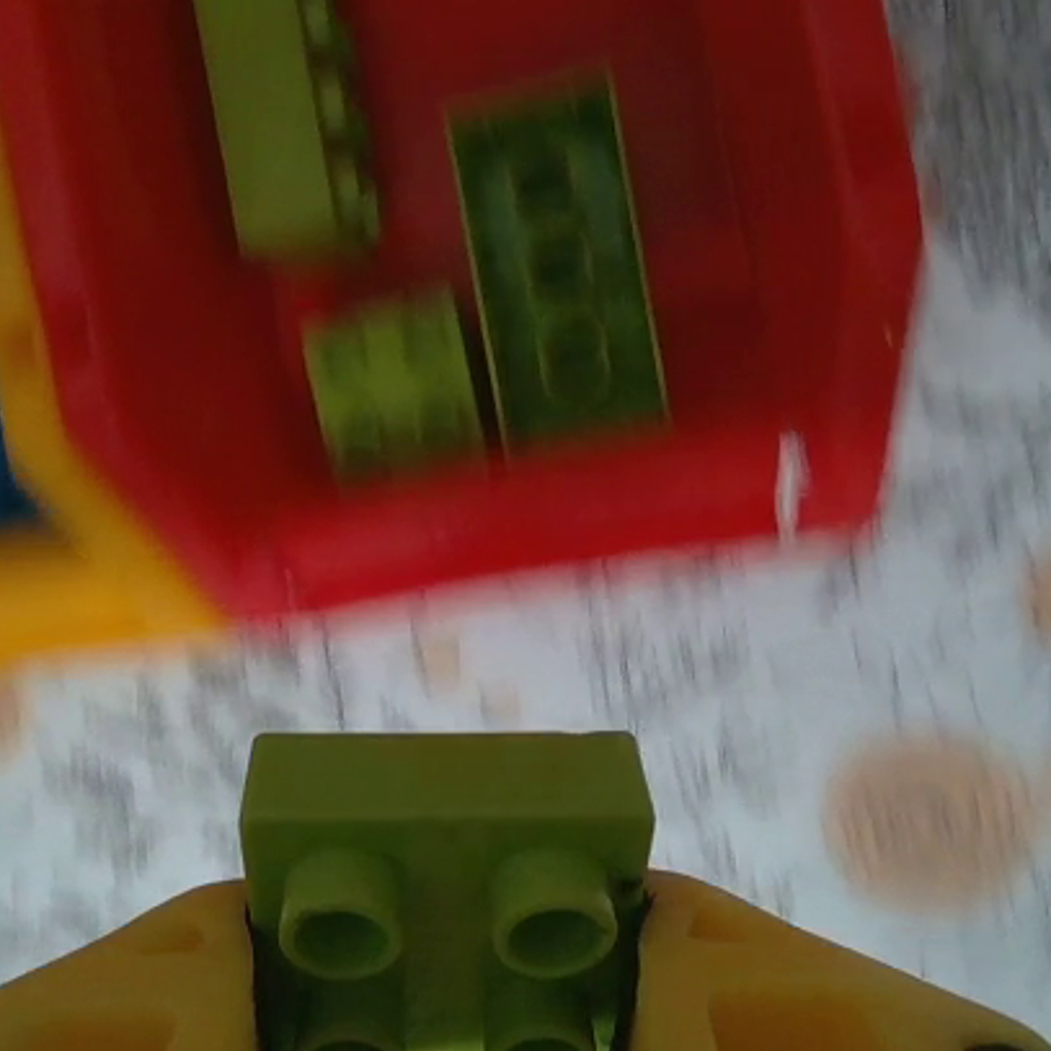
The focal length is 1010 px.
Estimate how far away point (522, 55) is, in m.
0.20
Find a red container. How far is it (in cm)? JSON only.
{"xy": [747, 52], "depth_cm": 16.2}
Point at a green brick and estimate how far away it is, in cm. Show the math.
Pixel: (540, 169)
Opposite edges: (476, 277), (639, 249)
Size in the image = √((639 - 476)² + (277 - 249)²) = 165 px
True size ≈ 3.0 cm
Distance = focal length × true size / size in the image = 1010 × 3.0 / 165 = 18.4 cm
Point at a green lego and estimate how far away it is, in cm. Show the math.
Pixel: (445, 884)
Opposite edges: (256, 954), (633, 954)
Size in the image = 633 - 256 = 377 px
True size ≈ 3.0 cm
Distance = focal length × true size / size in the image = 1010 × 3.0 / 377 = 8.0 cm
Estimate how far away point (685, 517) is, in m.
0.17
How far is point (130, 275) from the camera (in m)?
0.16
